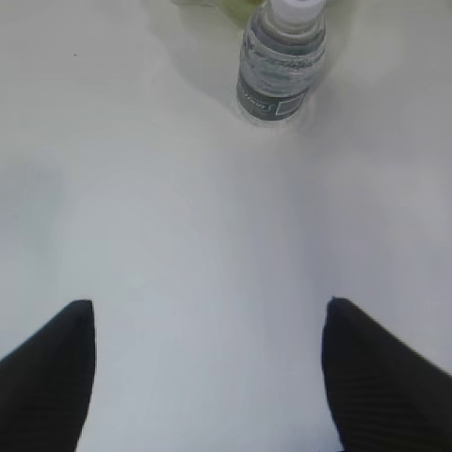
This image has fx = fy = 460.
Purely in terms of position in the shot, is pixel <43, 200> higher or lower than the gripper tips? higher
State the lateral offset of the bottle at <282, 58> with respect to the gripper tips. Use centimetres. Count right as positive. +5
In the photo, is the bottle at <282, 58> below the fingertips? no
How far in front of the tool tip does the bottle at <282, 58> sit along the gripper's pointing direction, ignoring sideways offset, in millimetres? 221
